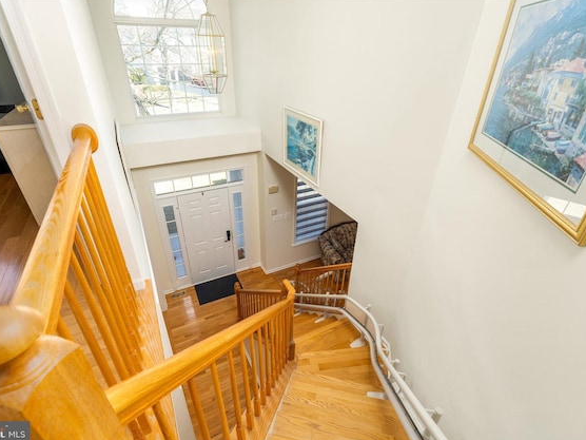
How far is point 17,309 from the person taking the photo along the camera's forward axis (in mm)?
346

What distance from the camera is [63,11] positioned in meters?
1.44

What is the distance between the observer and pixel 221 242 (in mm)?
5958

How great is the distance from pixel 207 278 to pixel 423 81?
5191 mm

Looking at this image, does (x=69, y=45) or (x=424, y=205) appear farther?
(x=424, y=205)

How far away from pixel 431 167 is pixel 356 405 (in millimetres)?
1752

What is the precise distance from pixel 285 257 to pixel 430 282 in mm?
4520

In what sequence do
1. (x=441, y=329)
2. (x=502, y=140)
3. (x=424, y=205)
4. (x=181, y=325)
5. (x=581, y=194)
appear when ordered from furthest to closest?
(x=181, y=325)
(x=424, y=205)
(x=441, y=329)
(x=502, y=140)
(x=581, y=194)

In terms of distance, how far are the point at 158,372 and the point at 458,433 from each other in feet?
5.32

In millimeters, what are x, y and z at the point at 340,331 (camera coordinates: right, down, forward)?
(542, 1260, 3462)

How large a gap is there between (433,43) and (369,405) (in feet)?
8.24

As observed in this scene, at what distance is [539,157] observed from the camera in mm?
1122

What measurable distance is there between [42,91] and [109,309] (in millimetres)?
1174

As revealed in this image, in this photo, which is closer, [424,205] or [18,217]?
[424,205]

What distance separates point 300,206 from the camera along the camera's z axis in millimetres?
6222

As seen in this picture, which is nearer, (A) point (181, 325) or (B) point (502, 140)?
(B) point (502, 140)

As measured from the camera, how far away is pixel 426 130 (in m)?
2.18

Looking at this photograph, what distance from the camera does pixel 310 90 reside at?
139 inches

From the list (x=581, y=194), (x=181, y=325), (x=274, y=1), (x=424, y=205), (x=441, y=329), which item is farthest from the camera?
(x=181, y=325)

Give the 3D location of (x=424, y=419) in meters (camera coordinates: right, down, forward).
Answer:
(0.63, 0.96, 1.48)

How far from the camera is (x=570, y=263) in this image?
984mm

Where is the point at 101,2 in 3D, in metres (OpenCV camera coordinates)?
(-2.64, -3.00, 4.26)

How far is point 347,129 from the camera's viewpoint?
308cm
